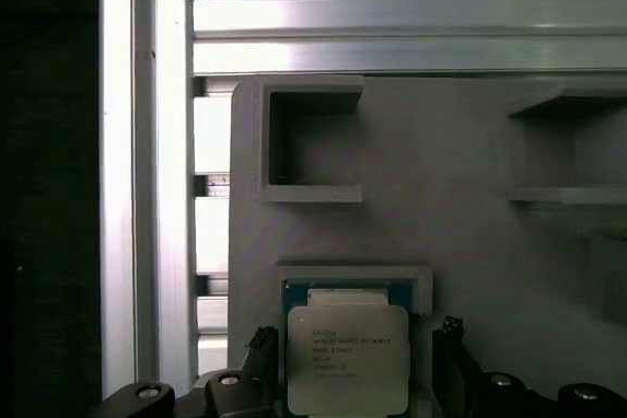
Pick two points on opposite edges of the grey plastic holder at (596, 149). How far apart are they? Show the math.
Actual size: about 3.5 cm
Edges: (588, 89), (588, 204)
Size in the image = 204 - 89 = 115 px
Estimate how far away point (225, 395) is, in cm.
9.7
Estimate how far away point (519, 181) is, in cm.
16.9
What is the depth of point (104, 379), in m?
0.170
